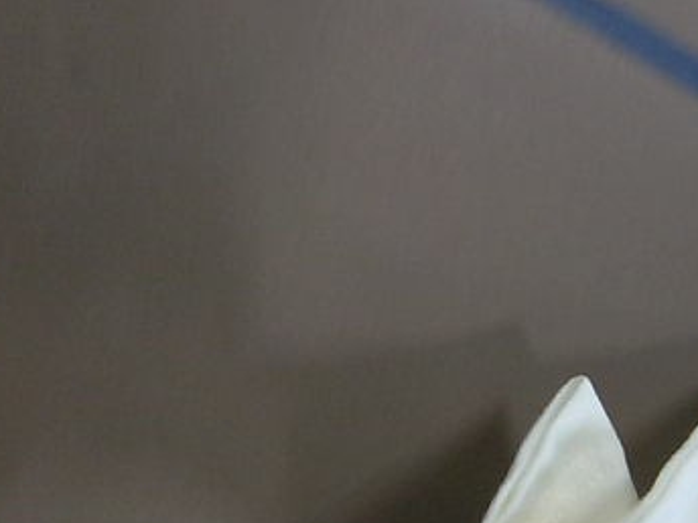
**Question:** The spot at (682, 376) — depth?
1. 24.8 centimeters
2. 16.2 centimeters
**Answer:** 1

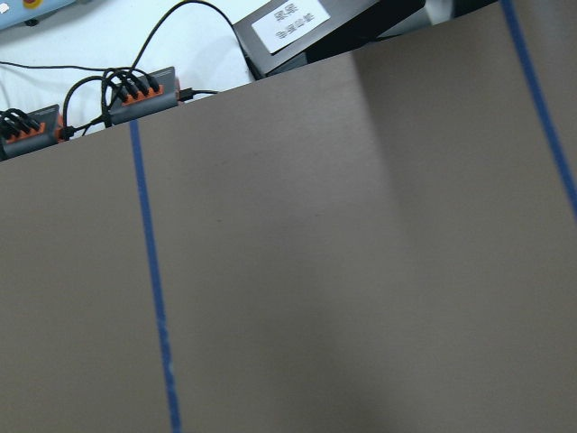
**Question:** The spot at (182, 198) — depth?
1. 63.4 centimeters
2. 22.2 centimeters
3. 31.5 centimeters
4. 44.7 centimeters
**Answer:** 4

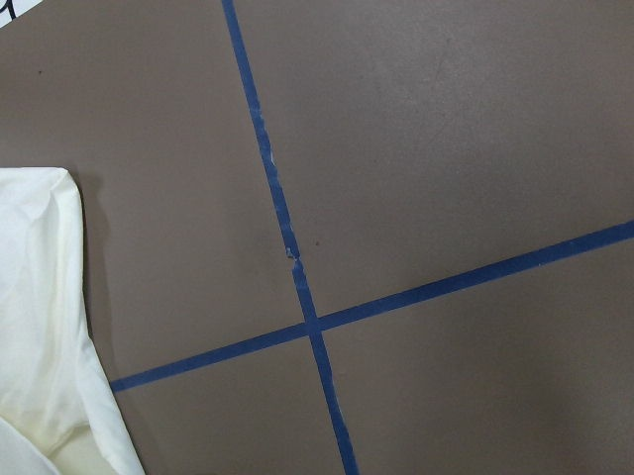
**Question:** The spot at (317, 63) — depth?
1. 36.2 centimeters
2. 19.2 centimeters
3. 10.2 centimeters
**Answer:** 1

